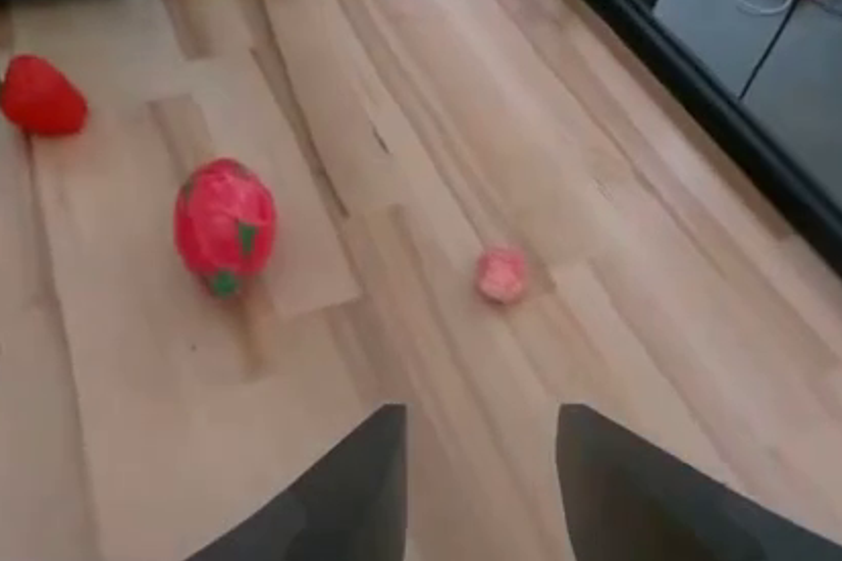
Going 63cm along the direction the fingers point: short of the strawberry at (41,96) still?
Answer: no
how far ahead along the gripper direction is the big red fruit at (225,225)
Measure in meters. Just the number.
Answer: 0.190
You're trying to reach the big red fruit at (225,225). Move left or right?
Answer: left
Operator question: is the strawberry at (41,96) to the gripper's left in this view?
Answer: yes
